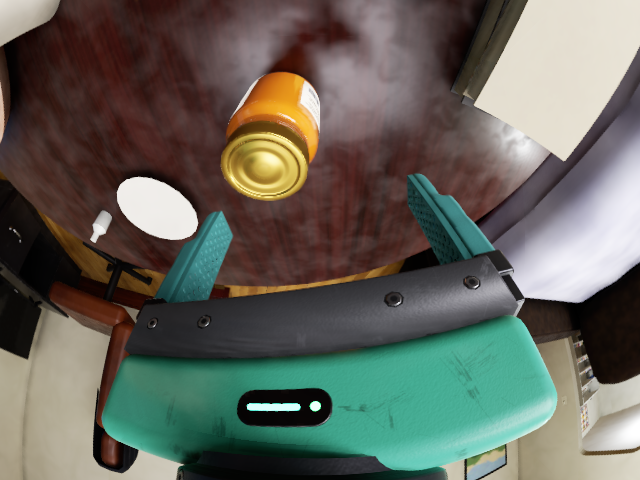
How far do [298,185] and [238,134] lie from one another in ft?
0.177

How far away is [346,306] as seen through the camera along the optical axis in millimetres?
61

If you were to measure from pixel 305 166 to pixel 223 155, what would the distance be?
0.054 metres

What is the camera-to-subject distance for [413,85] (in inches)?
8.11

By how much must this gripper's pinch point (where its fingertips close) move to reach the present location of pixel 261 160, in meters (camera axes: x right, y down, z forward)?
(-0.034, -0.031, 0.008)

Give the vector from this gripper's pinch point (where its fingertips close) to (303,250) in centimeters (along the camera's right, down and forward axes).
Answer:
(-2.4, 3.7, 28.2)

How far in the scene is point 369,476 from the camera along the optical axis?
0.092ft

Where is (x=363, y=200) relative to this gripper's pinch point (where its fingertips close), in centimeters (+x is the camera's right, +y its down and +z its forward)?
(6.1, -3.2, 18.5)

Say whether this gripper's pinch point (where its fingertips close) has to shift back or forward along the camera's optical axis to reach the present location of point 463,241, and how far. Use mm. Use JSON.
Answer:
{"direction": "back", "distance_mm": 65}

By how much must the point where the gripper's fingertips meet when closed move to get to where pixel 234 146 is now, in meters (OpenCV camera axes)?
(-0.049, -0.038, -0.002)

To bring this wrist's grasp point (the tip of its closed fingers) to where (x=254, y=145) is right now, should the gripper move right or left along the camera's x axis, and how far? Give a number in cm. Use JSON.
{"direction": "left", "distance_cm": 3.7}

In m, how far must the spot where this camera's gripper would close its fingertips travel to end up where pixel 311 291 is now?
0.091

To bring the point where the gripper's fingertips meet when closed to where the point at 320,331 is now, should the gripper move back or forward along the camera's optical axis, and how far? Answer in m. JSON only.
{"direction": "back", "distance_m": 0.095}

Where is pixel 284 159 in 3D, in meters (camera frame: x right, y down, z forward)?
(-0.023, -0.051, 0.160)

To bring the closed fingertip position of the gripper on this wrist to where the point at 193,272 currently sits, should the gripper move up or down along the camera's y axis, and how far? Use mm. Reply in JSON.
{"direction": "down", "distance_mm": 35}

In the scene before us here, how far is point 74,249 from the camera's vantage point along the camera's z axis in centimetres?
132.9

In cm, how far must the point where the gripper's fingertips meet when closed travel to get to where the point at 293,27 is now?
15.9

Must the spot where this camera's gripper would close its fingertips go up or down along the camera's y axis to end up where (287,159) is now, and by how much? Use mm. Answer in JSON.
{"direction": "up", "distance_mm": 31}

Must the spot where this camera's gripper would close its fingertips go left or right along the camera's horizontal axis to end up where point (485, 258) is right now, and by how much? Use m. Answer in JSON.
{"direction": "right", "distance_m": 0.049}

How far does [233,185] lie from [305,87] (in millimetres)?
101
